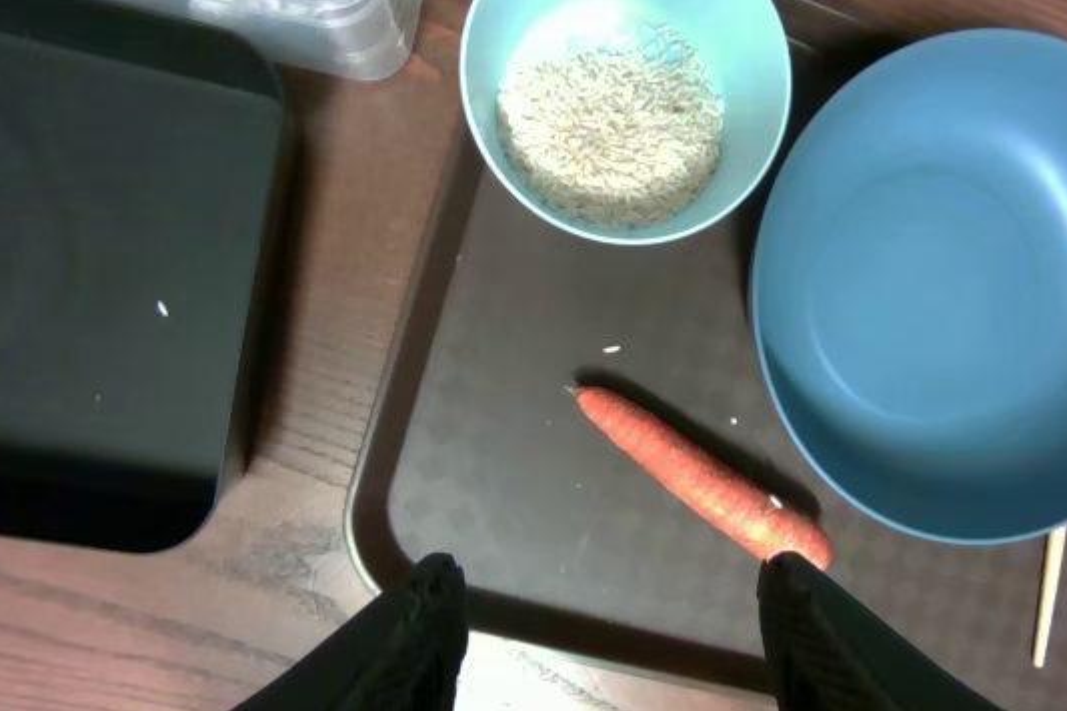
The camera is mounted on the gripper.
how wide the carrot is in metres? ~0.023 meters
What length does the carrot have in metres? ~0.125 meters
